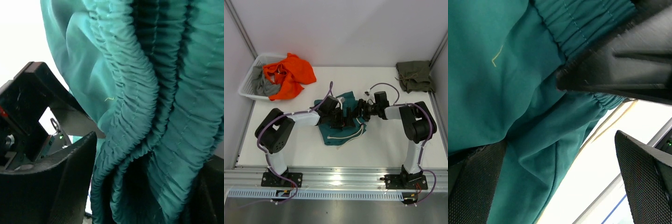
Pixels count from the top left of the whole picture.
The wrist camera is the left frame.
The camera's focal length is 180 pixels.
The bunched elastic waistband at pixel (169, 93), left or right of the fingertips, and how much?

0.7 inches to the right

